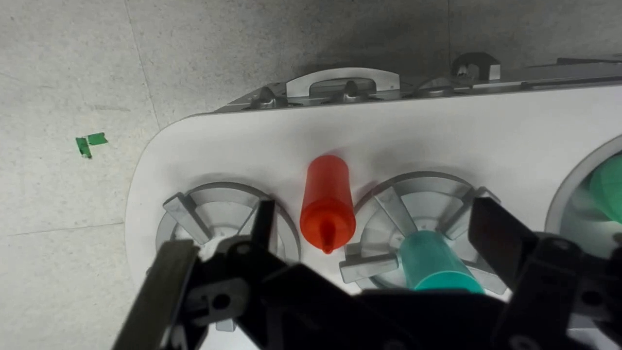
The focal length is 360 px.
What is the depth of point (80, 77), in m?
0.758
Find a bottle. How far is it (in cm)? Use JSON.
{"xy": [327, 215], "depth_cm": 20.7}
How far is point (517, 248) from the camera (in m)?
0.129
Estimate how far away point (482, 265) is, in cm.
27.8
